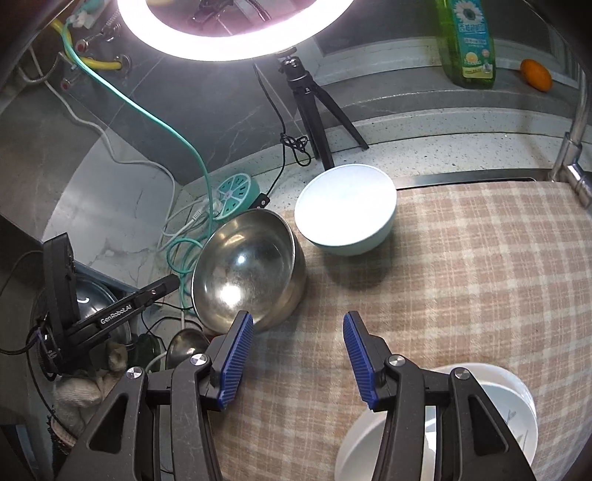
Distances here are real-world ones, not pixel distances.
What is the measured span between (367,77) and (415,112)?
12.5 cm

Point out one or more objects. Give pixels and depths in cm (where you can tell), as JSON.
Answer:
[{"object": "orange", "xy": [537, 74]}, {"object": "checked cloth", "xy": [463, 281], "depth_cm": 18.7}, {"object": "large steel bowl", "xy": [246, 270], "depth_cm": 27.3}, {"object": "green soap bottle", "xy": [468, 41]}, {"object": "tap", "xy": [577, 148]}, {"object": "tripod", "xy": [307, 100], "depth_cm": 24.5}]

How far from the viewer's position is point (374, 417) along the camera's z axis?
0.155 metres

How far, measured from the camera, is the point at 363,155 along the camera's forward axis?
358 millimetres

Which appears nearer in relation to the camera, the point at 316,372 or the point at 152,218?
the point at 316,372

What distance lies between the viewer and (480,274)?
17.9 cm

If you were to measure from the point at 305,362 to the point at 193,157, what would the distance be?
0.468 metres

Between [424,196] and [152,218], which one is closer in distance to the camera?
[424,196]

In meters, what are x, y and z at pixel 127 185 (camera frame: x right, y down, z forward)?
(-0.383, -0.162, 0.390)

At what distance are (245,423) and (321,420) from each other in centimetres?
10.4

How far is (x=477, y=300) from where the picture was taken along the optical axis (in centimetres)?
17.2

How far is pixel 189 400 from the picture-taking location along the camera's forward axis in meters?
0.055

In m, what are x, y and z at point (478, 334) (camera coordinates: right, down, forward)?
(0.174, 0.074, 0.159)

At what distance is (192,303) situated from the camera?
244mm

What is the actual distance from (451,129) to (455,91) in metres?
0.075

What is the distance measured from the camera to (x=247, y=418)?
0.764ft

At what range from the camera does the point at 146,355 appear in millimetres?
399

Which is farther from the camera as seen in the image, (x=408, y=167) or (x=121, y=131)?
(x=121, y=131)
